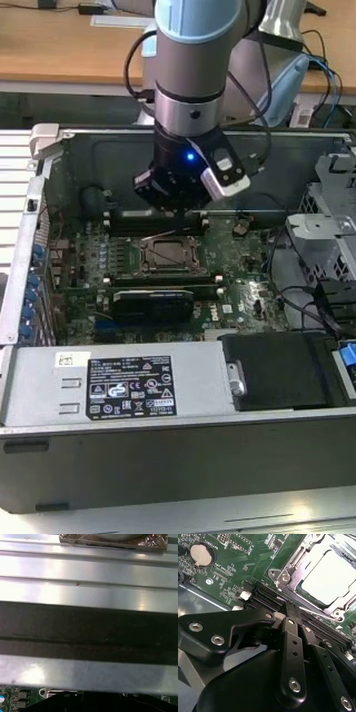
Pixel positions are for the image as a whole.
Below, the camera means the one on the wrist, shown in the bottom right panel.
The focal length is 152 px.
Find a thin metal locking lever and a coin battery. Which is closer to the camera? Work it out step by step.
Thin metal locking lever: pixel (317, 613), depth ~ 17.4 cm
Coin battery: pixel (201, 552), depth ~ 14.0 cm
Comparison: 14.0 < 17.4
Closer: coin battery
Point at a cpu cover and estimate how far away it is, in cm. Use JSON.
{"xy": [289, 565], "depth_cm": 14.1}
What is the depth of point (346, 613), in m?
0.172
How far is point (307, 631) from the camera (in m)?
0.123
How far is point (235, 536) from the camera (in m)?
0.135
